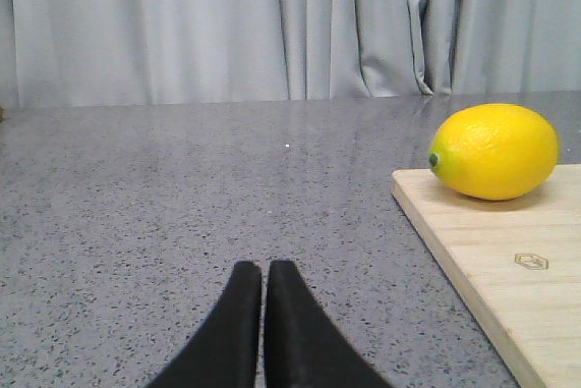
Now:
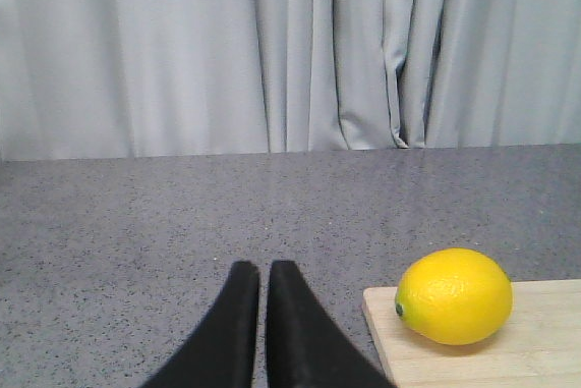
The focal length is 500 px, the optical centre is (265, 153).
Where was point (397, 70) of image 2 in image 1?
[420, 6]
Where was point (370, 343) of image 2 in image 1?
[401, 215]
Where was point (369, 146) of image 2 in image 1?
[393, 93]
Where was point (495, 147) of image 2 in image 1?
[524, 93]
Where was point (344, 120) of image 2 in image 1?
[366, 67]
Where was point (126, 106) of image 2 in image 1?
[144, 50]
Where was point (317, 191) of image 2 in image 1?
[340, 122]
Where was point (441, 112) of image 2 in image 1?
[466, 54]
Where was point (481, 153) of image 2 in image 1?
[511, 96]
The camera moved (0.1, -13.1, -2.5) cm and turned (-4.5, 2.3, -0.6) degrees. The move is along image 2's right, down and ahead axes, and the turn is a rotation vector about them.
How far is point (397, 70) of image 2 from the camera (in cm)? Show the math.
Match in image 1: (420, 6)
Lens distortion: small
Corrected for the turn = (420, 6) rotated by (4.5, -2.3, 0.6) degrees = (404, -34)
Shift in y = -34 − 70 = -104 px
Pixels from centre = -34 − 153 = -187 px
Depth = (focal length × move down − pixels from centre × move ahead) ÷ shift = (500 × (-13.1) − (-187) × (-2.5)) ÷ (-104) = (-6550 − 467.5) ÷ (-104) = -7017.5 ÷ (-104) = 67.5 cm
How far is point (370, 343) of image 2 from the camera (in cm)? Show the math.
Match in image 1: (401, 215)
Lens distortion: small
Corrected for the turn = (401, 215) rotated by (4.5, -2.3, 0.6) degrees = (378, 176)
Shift in y = 176 − 343 = -167 px
Pixels from centre = 176 − 153 = 23 px
Depth = (focal length × move down − pixels from centre × move ahead) ÷ shift = (500 × (-13.1) − 23 × (-2.5)) ÷ (-167) = (-6550 − (-57.5)) ÷ (-167) = -6492.5 ÷ (-167) = 38.9 cm
